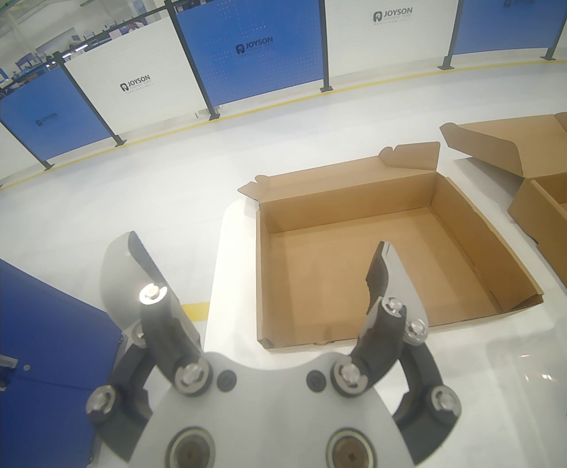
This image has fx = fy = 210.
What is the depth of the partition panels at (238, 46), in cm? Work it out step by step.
True span ≈ 148.2 cm
Edges: (192, 58), (320, 26)
Apparent span = √((320 - 192)² + (58 - 26)²) = 132 px
Depth = focal length · true span / apparent span = 210 · 148.2 / 132 = 235.8 cm
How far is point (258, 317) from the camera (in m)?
0.250
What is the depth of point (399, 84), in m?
2.391
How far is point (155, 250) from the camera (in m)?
1.546
